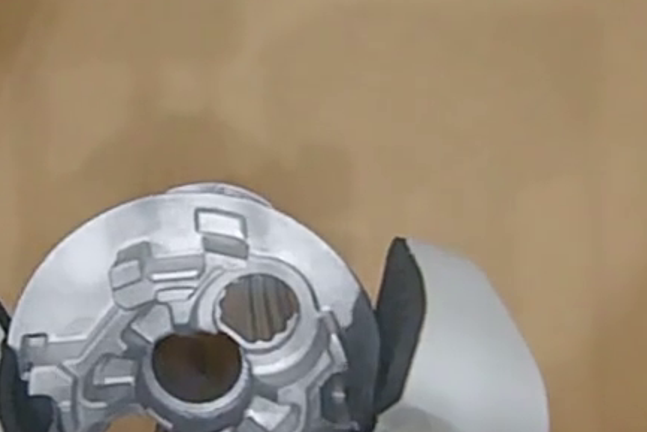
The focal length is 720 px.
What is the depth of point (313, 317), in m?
0.105
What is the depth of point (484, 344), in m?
0.099
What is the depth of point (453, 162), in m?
0.170
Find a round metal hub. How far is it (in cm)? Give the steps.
Pixel: (192, 313)
Edge pixels: (51, 408), (372, 319)
Size in pixels = sqrt((372 - 51)^2 + (408 - 319)^2) = 333 px
Real size: about 4.9 cm
Distance from the camera = focal length * real size / size in pixels = 720 * 4.9 / 333 = 10.6 cm
